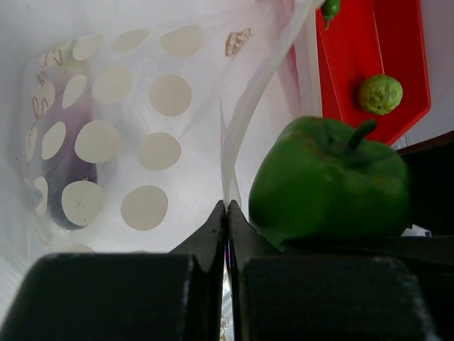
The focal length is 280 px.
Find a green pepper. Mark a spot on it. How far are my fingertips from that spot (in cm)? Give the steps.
Where the fingertips would meet: at (225, 205), depth ≈ 14.9 cm
Green pepper: at (327, 182), depth ≈ 10.7 cm
Ahead = object depth − fingertip depth = 10.7 − 14.9 = -4.2 cm
Right of the fingertips ≈ 4.0 cm
Down from the fingertips ≈ -1.4 cm
Total distance = √(ahead² + right² + down²) = √((-4.2)² + 4.0² + (-1.4)²) = 6.0 cm
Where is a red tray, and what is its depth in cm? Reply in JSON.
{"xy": [374, 37], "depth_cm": 55.3}
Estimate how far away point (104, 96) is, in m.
0.28
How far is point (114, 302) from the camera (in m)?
0.03
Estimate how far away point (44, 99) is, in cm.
25.9
